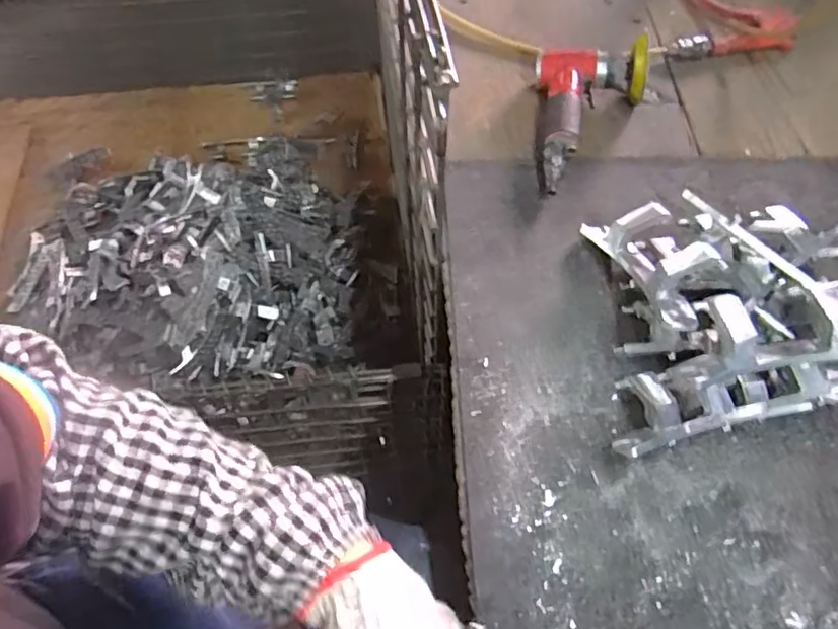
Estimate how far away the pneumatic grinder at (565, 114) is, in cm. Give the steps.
Opposite edges: (556, 49), (555, 194)
Actual span ≈ 14.6 cm
Span in pixels = √((556 − 555)² + (194 − 49)²) = 145 px
Focal length ≈ 590 px
Distance = focal length × actual span / span in pixels = 590 × 14.6 / 145 = 59.4 cm
